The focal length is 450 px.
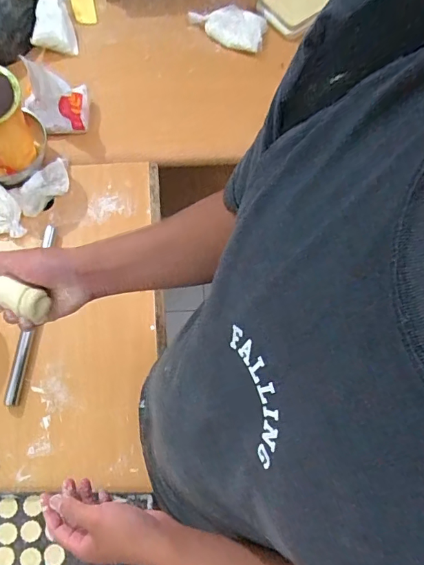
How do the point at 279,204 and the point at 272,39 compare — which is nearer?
the point at 279,204

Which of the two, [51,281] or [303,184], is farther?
[51,281]

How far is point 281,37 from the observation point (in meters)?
1.20

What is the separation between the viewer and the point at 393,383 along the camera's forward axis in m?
0.21

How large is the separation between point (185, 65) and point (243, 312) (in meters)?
0.99

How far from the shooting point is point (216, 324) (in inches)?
13.29

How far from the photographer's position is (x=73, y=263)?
481 mm

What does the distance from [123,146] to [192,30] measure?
1.187 feet

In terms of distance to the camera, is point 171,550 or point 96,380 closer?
point 171,550

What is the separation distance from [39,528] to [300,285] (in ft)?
2.15

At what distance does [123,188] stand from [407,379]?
83.6cm

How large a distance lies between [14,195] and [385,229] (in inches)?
32.42

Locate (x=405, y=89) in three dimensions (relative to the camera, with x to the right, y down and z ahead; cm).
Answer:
(9.1, -9.0, 24.5)

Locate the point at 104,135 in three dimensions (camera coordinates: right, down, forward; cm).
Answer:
(-24.6, -31.8, 103.2)

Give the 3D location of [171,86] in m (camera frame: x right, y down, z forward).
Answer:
(-0.106, -0.449, 1.123)

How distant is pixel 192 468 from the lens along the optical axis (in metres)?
0.40

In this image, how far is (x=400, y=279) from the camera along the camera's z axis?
0.21 metres

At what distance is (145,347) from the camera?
822 mm

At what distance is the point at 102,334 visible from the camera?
807 mm

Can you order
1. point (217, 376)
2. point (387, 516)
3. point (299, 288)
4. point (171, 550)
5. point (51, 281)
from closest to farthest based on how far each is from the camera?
point (387, 516) → point (299, 288) → point (217, 376) → point (171, 550) → point (51, 281)

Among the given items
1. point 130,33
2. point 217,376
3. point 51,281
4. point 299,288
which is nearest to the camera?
point 299,288

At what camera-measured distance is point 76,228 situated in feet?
2.96

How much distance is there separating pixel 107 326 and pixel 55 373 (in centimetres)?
12.8
